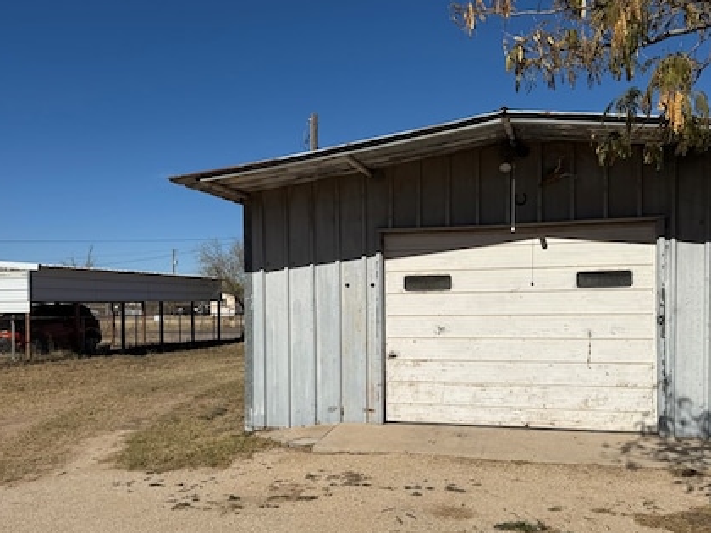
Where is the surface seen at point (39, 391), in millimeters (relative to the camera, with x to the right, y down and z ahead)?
(-5799, 2295, 12893)

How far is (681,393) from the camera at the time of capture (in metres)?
7.11

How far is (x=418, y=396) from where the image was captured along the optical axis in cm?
791

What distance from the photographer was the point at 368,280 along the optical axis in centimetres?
799

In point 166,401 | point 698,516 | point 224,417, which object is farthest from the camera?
point 166,401

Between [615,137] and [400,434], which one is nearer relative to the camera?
[615,137]

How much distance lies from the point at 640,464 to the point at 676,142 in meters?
2.76

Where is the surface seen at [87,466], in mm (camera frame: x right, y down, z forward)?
(-2592, 1927, 6758)

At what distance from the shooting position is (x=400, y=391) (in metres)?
7.96

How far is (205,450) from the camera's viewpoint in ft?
23.5

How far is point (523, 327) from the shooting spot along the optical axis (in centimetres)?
763

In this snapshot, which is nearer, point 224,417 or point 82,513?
point 82,513

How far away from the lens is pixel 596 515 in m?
4.93

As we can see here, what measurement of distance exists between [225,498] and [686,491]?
351 cm

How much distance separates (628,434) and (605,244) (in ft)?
6.26

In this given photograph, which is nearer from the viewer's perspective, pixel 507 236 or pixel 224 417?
pixel 507 236

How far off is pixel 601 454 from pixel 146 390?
9.00 m

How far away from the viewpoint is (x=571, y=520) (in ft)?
15.8

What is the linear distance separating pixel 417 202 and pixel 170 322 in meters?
44.3

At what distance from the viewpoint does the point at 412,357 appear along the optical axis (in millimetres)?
7940

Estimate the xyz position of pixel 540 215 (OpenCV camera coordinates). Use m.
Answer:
(1.88, -0.51, 7.53)

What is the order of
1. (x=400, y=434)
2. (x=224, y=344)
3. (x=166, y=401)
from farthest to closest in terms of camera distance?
(x=224, y=344)
(x=166, y=401)
(x=400, y=434)

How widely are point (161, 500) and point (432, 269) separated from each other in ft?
12.6
